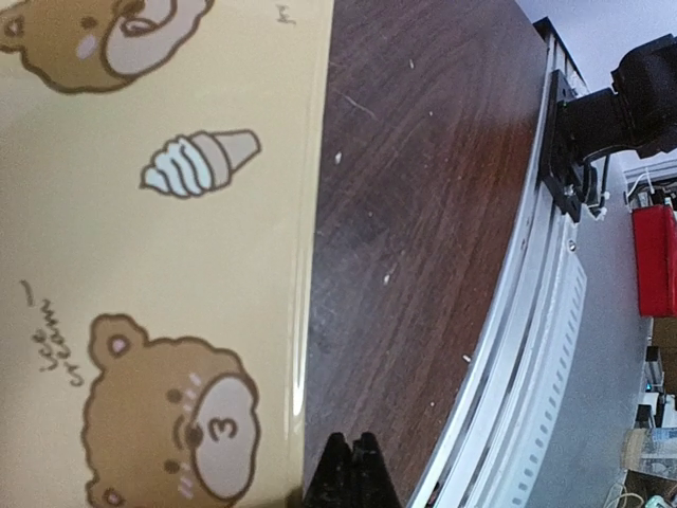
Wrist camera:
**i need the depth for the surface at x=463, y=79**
209 millimetres

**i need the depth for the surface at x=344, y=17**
156 millimetres

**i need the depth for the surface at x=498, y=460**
184 millimetres

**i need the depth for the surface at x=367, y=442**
84 millimetres

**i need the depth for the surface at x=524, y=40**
297 millimetres

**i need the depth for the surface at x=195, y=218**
63 millimetres

